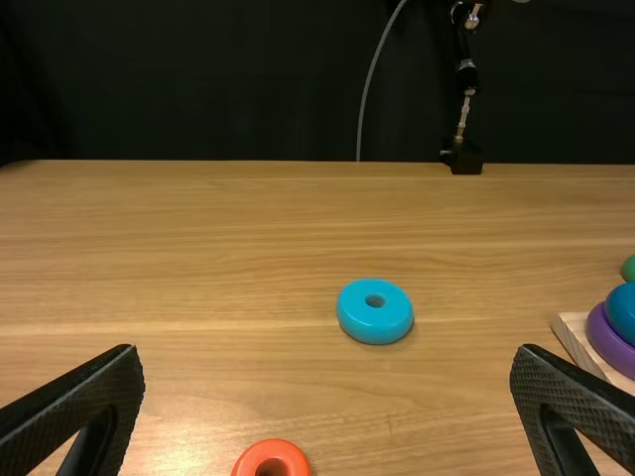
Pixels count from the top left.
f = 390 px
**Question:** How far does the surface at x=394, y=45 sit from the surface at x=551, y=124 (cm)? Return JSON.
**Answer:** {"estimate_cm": 34.0}

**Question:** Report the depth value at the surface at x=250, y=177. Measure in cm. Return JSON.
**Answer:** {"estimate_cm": 55.7}

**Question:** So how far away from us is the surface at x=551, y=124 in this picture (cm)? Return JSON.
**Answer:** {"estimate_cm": 70.5}

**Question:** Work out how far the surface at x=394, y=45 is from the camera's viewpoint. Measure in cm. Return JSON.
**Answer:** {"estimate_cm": 59.5}

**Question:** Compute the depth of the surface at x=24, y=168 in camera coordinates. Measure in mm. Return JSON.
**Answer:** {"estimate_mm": 555}

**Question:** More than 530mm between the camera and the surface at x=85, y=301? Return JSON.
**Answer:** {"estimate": false}

